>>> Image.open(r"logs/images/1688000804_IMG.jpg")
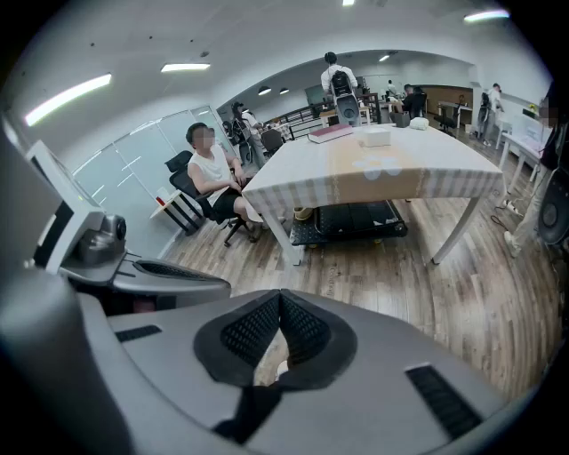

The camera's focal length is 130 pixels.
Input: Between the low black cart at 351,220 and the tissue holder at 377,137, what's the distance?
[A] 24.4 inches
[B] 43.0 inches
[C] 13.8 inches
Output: A
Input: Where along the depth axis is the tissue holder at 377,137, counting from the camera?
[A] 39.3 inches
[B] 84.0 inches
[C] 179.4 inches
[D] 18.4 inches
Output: D
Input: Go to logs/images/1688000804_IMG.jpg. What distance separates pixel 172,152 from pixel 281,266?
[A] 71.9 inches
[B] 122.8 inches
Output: B
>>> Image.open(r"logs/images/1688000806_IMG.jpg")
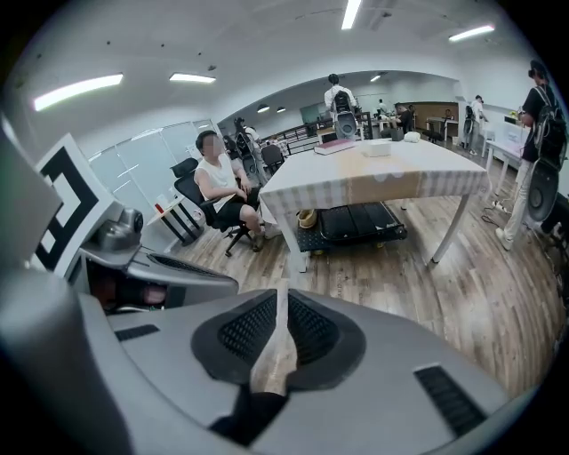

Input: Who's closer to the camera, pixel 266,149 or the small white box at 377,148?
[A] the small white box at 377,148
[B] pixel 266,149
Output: A
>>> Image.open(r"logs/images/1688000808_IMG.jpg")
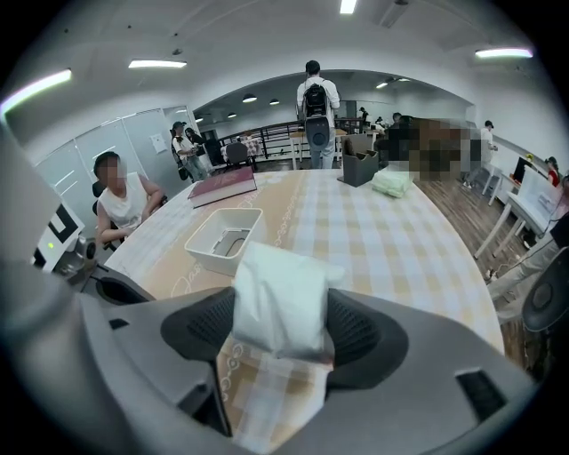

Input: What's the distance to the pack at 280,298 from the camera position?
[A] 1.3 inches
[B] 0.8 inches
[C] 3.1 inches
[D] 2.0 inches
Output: C
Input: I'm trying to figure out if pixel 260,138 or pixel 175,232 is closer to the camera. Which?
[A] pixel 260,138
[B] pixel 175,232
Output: B
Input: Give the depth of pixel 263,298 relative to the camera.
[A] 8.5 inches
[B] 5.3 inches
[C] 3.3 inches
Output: C
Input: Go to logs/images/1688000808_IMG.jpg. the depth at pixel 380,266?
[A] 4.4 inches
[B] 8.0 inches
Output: B
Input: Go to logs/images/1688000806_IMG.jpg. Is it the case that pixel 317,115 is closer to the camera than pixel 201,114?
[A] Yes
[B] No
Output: B
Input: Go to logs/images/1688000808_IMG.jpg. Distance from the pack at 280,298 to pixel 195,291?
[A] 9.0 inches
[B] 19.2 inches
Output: A
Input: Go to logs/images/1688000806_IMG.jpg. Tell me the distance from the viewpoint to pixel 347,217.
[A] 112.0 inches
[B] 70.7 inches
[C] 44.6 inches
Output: C
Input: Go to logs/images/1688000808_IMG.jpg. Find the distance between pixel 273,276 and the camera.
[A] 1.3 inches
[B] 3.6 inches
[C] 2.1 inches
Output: B
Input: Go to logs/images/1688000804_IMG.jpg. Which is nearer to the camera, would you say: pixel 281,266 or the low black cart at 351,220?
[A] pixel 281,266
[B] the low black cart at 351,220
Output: B
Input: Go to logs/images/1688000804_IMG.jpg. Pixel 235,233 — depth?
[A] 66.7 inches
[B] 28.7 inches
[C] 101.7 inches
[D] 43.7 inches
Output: A
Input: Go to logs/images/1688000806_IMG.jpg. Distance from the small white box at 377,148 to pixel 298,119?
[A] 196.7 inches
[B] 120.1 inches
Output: A
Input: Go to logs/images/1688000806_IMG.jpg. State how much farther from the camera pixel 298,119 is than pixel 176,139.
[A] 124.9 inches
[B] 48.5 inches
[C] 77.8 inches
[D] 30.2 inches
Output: C
